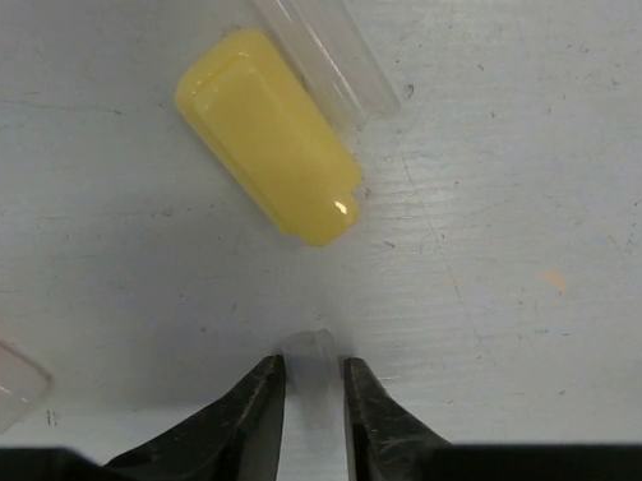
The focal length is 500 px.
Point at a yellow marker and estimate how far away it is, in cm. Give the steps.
Position in the image: (243, 98)
Edges: (207, 55), (349, 226)
Span in the image = sqrt((349 - 207)^2 + (226 - 55)^2) = 222 px
Physical span ≈ 4.5 cm
Depth = focal length * physical span / span in the image = 500 * 4.5 / 222 = 10.1 cm
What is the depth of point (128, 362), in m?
0.14
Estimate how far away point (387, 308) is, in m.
0.14
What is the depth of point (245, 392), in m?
0.11
